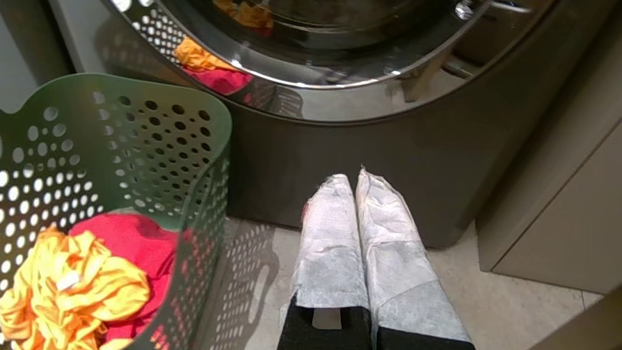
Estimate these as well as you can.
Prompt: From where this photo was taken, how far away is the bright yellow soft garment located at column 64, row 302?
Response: ~57.0 cm

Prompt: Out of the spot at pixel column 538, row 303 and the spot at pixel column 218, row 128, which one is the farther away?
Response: The spot at pixel column 538, row 303

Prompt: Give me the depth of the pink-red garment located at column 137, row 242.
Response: ~63.9 cm

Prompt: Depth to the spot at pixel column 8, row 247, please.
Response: ~57.1 cm

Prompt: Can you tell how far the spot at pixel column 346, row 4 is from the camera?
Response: ~51.9 cm

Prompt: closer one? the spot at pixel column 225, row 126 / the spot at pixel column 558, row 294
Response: The spot at pixel column 225, row 126

